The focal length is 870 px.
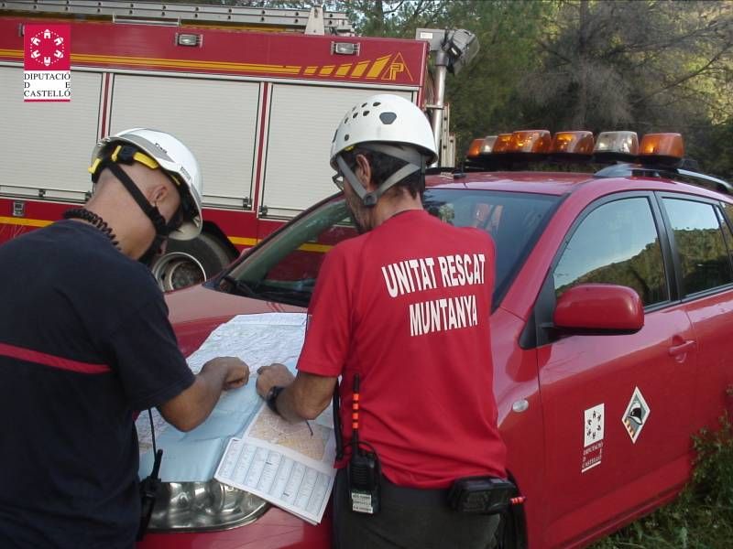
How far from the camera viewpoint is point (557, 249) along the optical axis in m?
3.08

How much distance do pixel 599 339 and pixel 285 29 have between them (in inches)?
270

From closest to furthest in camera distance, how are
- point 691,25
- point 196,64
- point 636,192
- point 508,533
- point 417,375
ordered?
point 417,375 < point 508,533 < point 636,192 < point 196,64 < point 691,25

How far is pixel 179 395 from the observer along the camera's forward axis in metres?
1.94

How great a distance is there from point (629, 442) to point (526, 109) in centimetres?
2200

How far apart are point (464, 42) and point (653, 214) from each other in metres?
5.81

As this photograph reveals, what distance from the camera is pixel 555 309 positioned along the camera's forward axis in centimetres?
288

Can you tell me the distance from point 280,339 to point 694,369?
5.95 ft

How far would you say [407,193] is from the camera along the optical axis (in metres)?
2.15

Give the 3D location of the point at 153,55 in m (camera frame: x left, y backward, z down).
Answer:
(2.20, -9.01, -2.26)

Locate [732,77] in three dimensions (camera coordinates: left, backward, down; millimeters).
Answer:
(-10163, -24250, -5482)

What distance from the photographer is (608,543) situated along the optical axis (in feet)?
11.6

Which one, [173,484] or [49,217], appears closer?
[173,484]

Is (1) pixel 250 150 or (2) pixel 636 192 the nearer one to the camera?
(2) pixel 636 192

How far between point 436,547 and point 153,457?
74cm

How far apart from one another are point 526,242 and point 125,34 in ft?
23.2

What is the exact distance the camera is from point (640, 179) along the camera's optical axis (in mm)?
3762

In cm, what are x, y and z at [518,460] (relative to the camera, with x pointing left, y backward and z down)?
(-45, -262, 56)

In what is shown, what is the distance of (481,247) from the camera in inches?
84.5

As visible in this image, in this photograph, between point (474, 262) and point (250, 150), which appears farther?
point (250, 150)

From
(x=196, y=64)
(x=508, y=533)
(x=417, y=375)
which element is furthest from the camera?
(x=196, y=64)

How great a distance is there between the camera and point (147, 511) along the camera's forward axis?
2.07 metres

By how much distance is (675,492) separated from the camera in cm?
368
